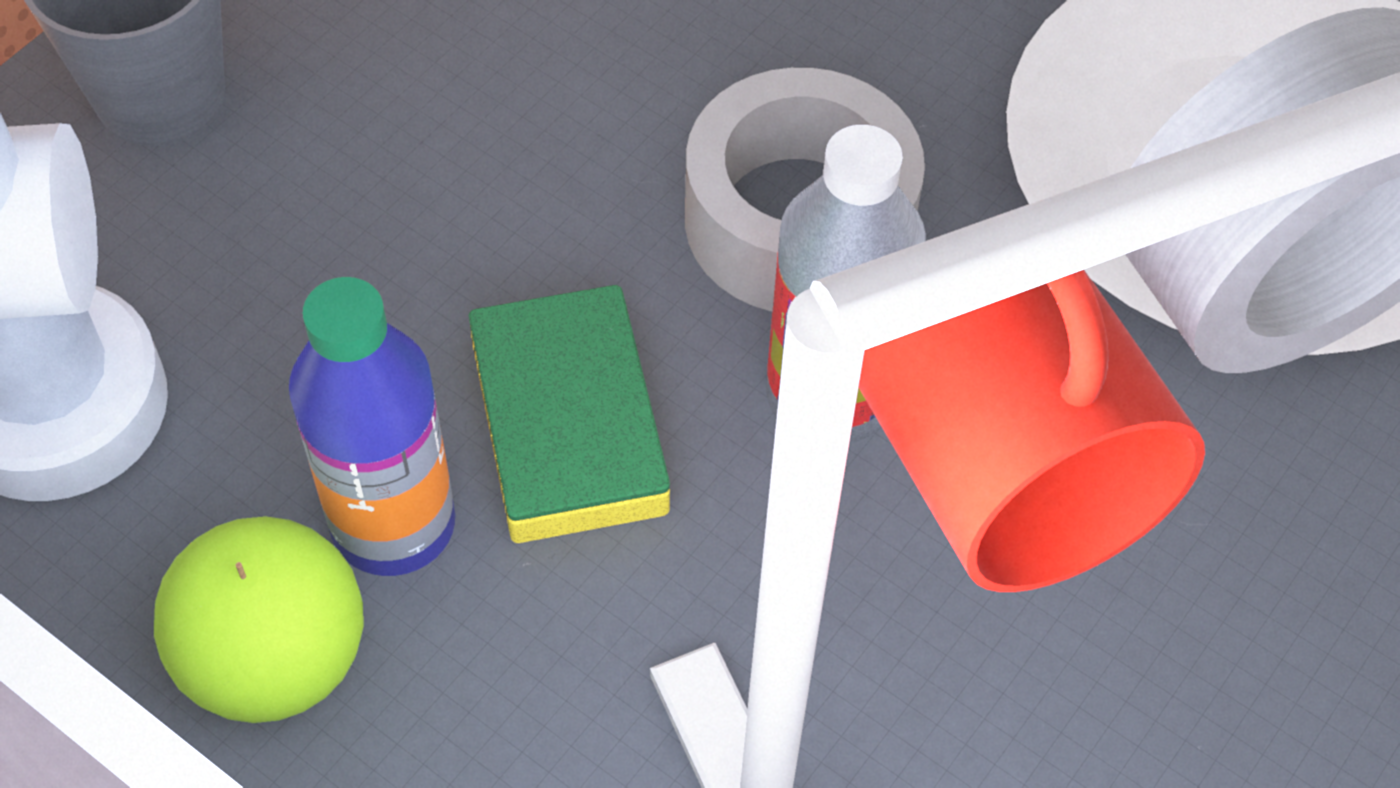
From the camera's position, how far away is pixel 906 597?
88.0 cm

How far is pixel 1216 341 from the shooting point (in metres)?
0.61

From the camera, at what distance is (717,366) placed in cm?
94.1

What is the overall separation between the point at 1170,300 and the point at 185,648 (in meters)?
0.41

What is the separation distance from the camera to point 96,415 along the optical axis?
2.887 feet

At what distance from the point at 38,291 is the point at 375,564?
0.19 metres

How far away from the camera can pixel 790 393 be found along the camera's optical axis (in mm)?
521

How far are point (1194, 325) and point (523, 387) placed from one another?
378 millimetres

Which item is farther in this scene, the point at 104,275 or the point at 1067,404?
the point at 104,275

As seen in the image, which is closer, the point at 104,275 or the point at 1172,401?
the point at 1172,401

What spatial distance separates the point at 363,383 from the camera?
76.7 centimetres

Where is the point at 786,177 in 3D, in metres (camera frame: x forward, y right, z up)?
(1.000, 0.043, 0.108)

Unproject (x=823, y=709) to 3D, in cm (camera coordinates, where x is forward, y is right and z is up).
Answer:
(85.2, 5.2, -13.4)

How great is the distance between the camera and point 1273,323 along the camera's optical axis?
63.4 centimetres

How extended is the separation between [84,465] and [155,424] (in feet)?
0.13

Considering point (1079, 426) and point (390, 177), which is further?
point (390, 177)

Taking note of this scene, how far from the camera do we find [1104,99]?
102.2 centimetres
